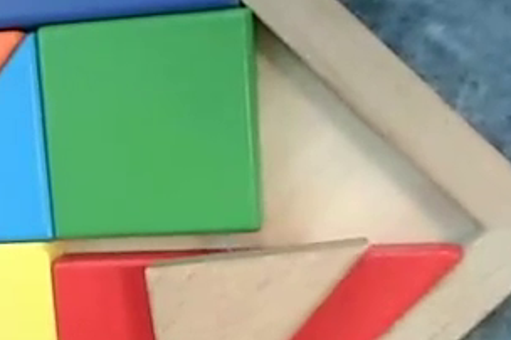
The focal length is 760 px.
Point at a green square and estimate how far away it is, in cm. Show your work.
Pixel: (148, 98)
Edges: (145, 18), (154, 233)
Span in the image = √((154 − 145)² + (233 − 18)²) = 215 px
Physical span ≈ 3.4 cm
Depth = focal length × physical span / span in the image = 760 × 3.4 / 215 = 12.0 cm
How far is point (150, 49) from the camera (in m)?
0.122
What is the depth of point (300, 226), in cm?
13.0
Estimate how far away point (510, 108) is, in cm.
12.1
